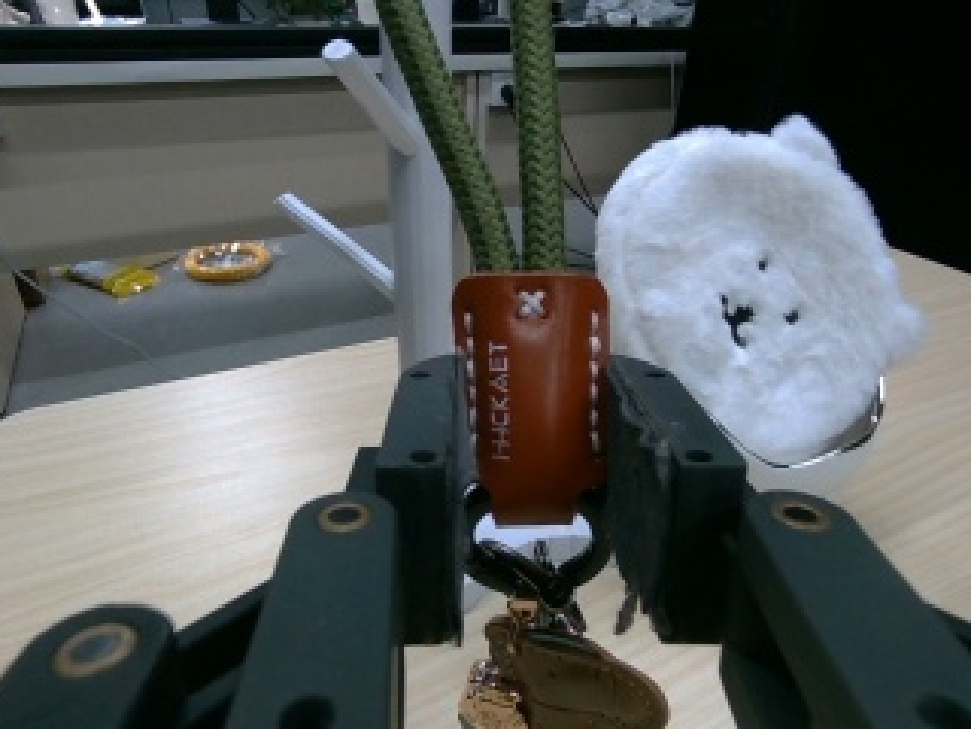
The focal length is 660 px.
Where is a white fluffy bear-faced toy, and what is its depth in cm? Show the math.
Position in the image: (744, 265)
Opposite edges: (626, 168), (882, 373)
Span in pixels = sqrt((882 - 626)**2 + (373 - 168)**2) = 328 px
True span ~ 14.2 cm
Distance from the camera = focal length * true span / span in pixels = 660 * 14.2 / 328 = 28.6 cm
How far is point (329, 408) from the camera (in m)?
0.406
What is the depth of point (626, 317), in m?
0.263
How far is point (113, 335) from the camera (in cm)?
176.1
